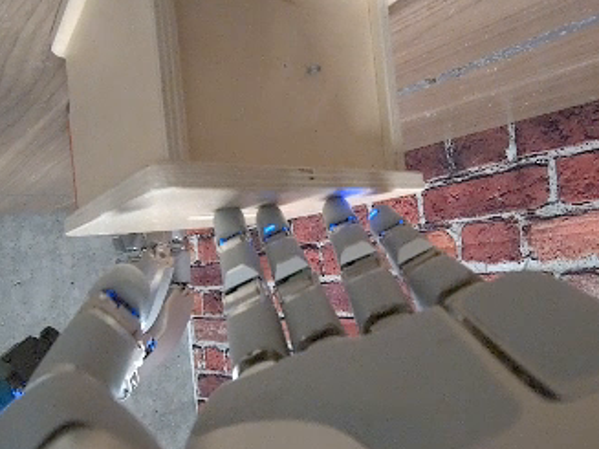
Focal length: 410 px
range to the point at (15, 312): 0.878 m
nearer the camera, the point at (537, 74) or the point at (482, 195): The point at (537, 74)
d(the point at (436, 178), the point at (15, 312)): 0.903 m
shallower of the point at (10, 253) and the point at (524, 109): The point at (524, 109)
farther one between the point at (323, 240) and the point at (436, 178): The point at (323, 240)
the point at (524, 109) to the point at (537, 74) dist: 0.125 m
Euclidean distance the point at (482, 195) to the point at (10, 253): 0.948 m
